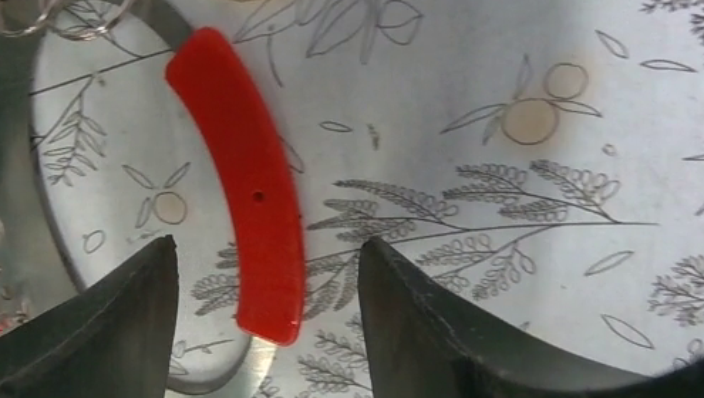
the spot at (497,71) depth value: 13.8 cm
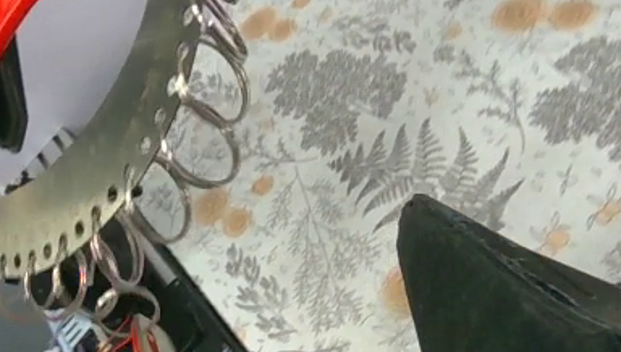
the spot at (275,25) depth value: 72.7 cm
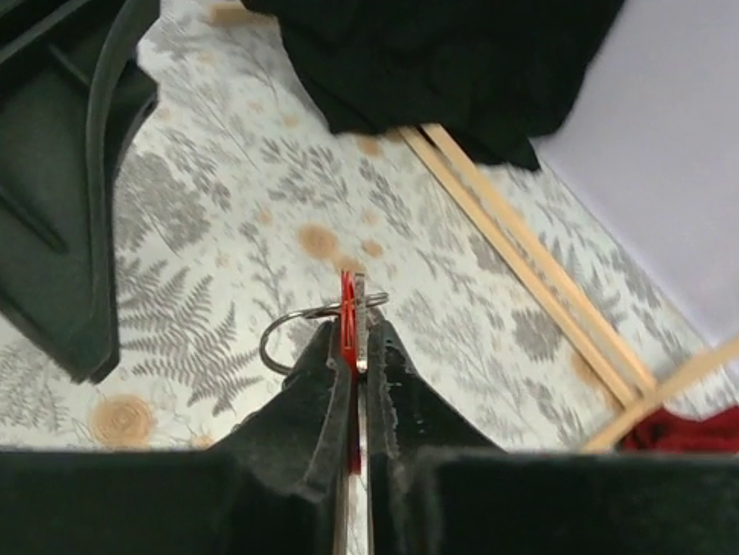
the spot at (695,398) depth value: 68.0 cm
